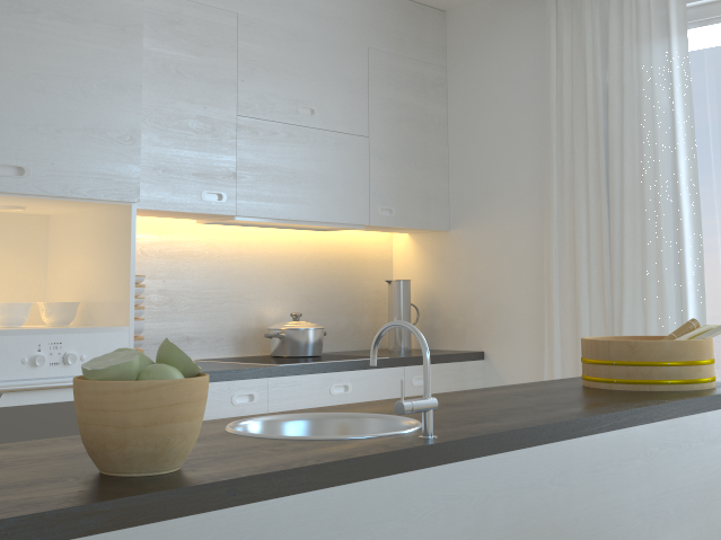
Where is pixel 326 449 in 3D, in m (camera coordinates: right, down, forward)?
(-0.06, 0.31, 1.76)

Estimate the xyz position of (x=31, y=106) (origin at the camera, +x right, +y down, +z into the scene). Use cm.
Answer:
(-107, -53, 320)

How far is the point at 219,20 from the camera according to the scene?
4027mm

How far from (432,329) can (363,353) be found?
0.48m

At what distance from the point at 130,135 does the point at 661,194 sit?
2.21 meters

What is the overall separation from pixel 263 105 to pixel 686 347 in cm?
213

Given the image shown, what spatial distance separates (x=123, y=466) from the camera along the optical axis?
149 centimetres

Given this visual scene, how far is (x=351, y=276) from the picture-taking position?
512 cm

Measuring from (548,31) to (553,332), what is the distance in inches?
55.2

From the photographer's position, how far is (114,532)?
1336 mm

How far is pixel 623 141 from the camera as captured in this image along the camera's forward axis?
4.32m

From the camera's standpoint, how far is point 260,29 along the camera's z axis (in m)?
4.19

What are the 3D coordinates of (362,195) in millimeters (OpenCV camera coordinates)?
(10, -347, 4628)

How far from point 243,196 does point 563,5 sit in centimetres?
178

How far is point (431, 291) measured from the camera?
5170 mm

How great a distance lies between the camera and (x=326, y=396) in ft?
13.6

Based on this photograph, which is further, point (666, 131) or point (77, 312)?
point (666, 131)

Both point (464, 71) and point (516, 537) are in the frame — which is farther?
point (464, 71)

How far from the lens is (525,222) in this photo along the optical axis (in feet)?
15.7

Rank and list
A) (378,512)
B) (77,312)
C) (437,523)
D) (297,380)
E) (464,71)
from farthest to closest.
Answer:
(464,71)
(297,380)
(77,312)
(437,523)
(378,512)

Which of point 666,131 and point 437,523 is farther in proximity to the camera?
point 666,131

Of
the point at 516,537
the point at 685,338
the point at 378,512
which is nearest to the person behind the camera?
the point at 378,512

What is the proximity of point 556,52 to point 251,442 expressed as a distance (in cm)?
325
